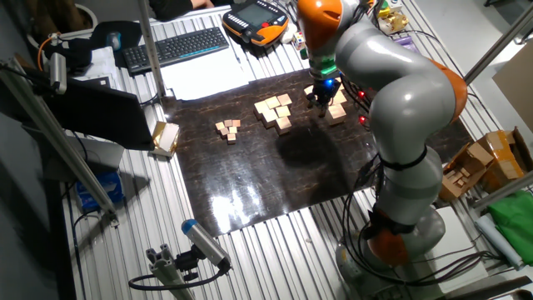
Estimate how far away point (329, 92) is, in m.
1.27
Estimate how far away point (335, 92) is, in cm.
129.7
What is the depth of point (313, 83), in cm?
123.4
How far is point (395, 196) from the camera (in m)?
0.91
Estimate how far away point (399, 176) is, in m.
0.87
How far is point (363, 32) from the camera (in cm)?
89.8
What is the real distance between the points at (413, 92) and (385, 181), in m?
0.26
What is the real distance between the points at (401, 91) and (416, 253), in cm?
43.4
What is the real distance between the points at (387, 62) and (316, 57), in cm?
29.6
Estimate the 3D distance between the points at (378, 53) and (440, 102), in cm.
18.6
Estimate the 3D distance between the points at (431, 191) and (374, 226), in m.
0.17
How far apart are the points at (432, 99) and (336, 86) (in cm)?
54.9
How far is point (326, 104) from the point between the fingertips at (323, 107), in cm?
2.7
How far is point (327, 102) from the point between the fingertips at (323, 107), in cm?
3.8
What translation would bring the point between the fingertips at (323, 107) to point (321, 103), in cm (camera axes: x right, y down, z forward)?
-1.5, -0.9, -4.5
